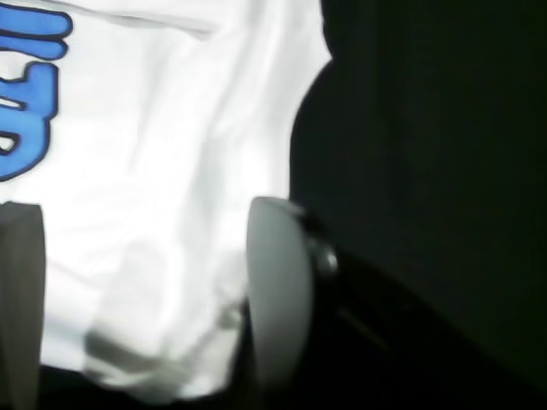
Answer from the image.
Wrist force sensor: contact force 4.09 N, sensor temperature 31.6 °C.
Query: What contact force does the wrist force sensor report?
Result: The wrist force sensor reports a contact force of 4.09 N.
Query: What's the distance from my viewpoint to the t-shirt located at <138, 186>?
Result: Approximately 26.6 centimetres
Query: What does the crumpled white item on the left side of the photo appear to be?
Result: It appears to be a piece of white fabric, probably a garment such as a T-shirt.
Query: Now find how far the t-shirt located at <138, 186> is from the spot at <535, 91>.
Result: Approximately 23.9 centimetres
Query: Is the spot at <111, 161> nearer to the point the photo was taken from than the spot at <535, 91>? Answer yes or no.
Result: Yes
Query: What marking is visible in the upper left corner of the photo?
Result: There are blue shapes with dark outlines that resemble printed lettering.
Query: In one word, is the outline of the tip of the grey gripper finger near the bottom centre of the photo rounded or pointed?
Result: Rounded
